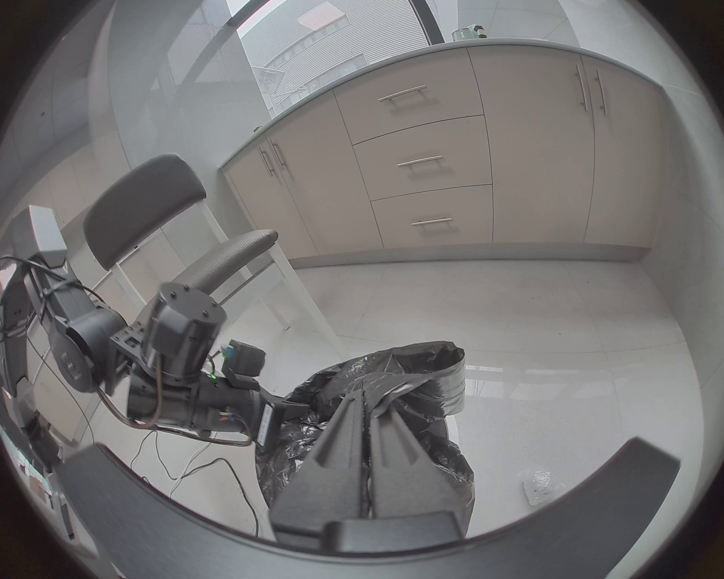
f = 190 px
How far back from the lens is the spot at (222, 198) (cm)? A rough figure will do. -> 90 cm
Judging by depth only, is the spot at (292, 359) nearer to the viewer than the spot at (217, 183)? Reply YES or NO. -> YES
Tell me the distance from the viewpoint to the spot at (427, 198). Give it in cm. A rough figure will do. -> 65 cm
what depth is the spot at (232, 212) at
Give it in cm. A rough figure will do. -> 96 cm
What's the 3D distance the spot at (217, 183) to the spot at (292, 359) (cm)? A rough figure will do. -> 103 cm
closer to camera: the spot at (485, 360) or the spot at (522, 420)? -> the spot at (522, 420)
